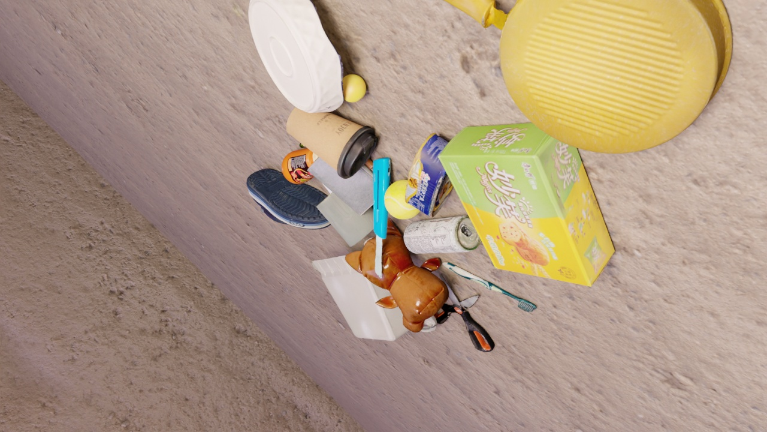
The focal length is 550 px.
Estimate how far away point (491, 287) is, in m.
0.968
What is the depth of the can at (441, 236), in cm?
91.6
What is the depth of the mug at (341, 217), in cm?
108.0
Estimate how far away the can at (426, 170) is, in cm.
80.2
